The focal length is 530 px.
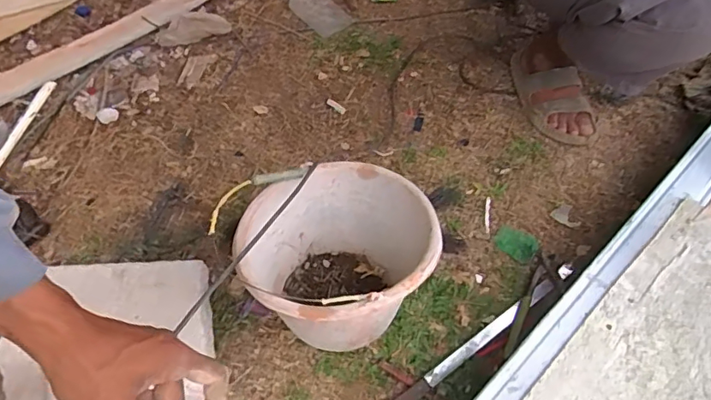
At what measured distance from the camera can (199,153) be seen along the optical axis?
42.56 inches

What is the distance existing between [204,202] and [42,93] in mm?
540

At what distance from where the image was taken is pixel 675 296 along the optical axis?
0.708 m

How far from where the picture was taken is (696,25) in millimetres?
726

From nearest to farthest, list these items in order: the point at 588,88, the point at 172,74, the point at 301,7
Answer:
the point at 588,88 → the point at 172,74 → the point at 301,7

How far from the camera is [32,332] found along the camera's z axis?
33.3 centimetres

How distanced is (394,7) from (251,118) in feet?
1.743

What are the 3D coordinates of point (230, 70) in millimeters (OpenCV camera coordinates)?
(-298, -309, 1258)

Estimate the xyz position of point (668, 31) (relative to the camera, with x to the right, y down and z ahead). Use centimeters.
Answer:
(44.7, -24.1, 74.9)

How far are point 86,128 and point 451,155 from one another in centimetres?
78.5

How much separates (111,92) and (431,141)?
752mm

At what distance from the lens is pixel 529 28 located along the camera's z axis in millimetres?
1278

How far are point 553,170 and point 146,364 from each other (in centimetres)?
87.3

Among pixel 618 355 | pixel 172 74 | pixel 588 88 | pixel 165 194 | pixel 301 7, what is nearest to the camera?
pixel 618 355

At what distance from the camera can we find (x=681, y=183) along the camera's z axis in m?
0.831

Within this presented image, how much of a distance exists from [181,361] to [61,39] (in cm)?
128.1

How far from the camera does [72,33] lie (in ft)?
4.509

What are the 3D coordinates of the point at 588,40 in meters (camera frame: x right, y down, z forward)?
(0.381, -0.260, 0.857)

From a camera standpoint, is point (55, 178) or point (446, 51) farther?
point (446, 51)

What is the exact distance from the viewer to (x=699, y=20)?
719mm

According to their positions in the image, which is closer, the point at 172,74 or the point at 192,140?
the point at 192,140

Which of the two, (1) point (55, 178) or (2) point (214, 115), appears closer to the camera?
(1) point (55, 178)

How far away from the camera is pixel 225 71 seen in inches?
49.35
